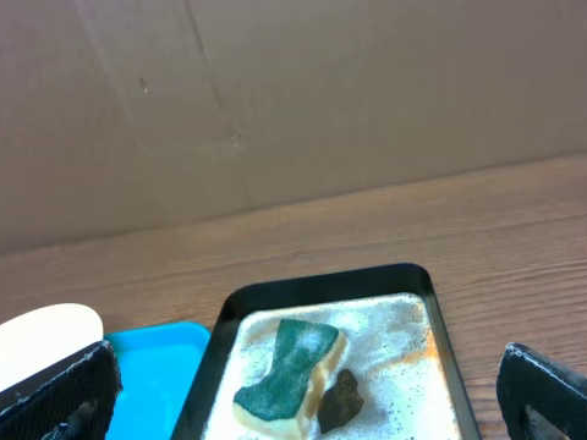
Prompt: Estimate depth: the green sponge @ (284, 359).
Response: 0.296 m

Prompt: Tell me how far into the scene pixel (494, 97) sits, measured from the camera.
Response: 0.528 m

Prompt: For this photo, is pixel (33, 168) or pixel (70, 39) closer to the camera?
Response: pixel (70, 39)

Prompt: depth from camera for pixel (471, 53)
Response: 0.505 m

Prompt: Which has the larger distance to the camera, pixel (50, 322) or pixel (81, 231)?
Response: pixel (81, 231)

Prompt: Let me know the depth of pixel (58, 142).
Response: 0.638 m

